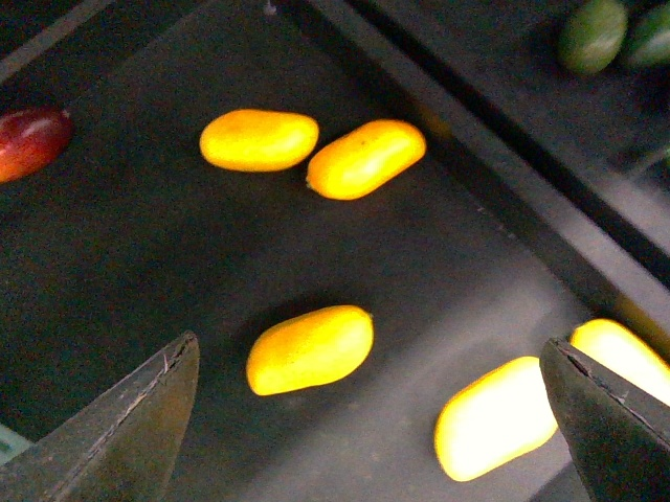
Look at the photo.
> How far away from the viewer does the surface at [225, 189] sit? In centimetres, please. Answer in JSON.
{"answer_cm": 43.8}
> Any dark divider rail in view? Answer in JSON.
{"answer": true}
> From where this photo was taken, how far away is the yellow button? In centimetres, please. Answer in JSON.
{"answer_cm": null}
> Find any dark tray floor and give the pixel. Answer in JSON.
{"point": [127, 272]}
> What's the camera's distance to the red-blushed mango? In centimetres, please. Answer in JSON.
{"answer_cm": 43.5}
